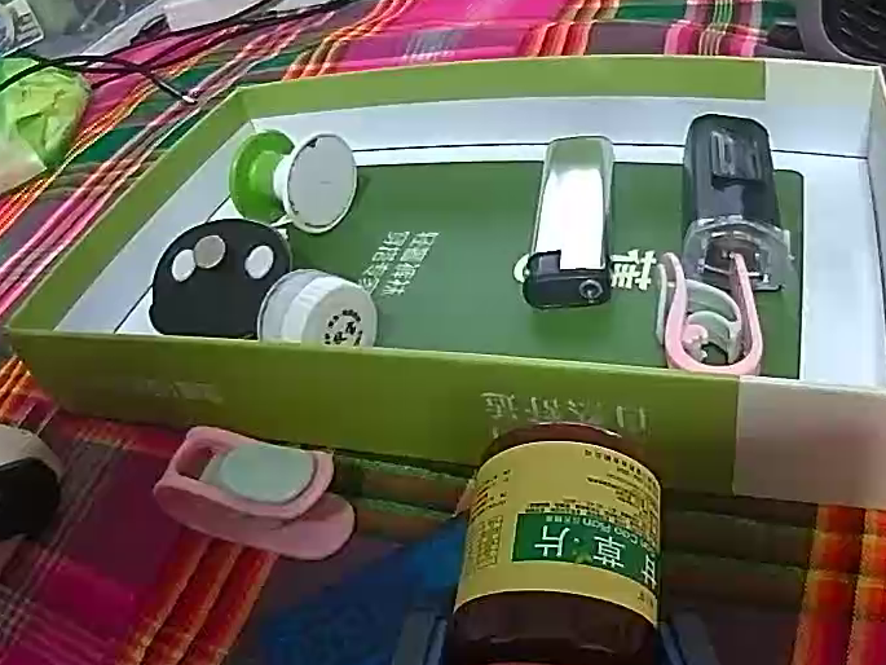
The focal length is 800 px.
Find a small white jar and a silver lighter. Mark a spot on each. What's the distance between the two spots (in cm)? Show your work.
Small white jar: pixel (318, 309), depth: about 18.2 cm
Silver lighter: pixel (573, 223), depth: about 21.6 cm
Offset in the image plane: about 6.8 cm
Depth offset = 21.6 - 18.2 = 3.4 cm
Distance = sqrt(offset in the image plane^2 + depth offset^2) = sqrt(6.8^2 + 3.4^2) = 7.6 cm
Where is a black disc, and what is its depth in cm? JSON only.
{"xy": [214, 268], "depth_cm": 21.0}
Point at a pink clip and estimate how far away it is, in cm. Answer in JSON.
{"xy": [710, 327], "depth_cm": 17.4}
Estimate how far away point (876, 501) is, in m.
0.152
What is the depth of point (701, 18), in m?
0.347
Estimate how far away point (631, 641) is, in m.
0.107
